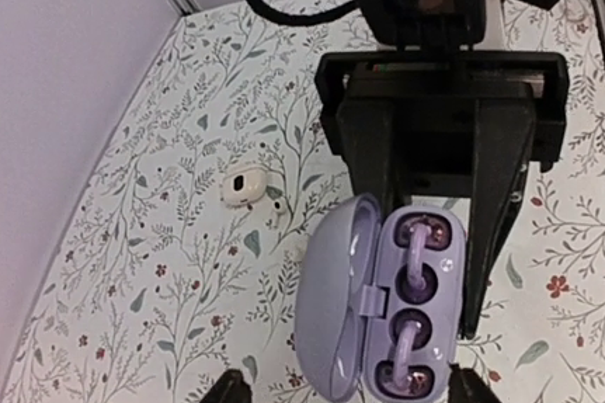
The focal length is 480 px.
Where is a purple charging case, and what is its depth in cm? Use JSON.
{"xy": [350, 295], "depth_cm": 13.3}
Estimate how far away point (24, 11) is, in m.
0.588
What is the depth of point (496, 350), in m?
0.333
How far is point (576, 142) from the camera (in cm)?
41.0
